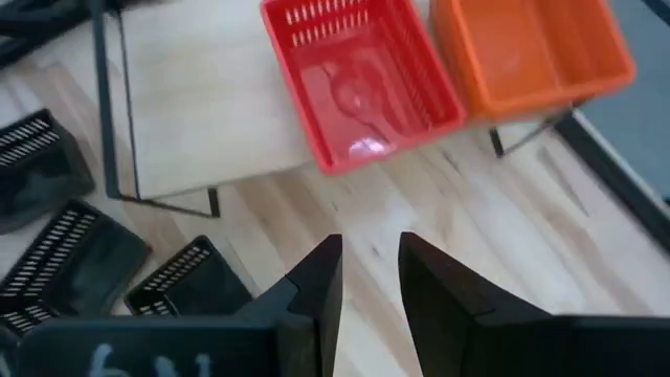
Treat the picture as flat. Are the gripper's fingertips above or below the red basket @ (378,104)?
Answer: Below
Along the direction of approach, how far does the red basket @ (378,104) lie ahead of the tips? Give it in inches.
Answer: 9.1 inches
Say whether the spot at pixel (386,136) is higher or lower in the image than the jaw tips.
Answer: Higher
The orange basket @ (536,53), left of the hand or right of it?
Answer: Right
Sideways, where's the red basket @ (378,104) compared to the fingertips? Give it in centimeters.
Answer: Right: 2.9 centimeters
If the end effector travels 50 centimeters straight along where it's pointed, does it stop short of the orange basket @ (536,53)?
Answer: No
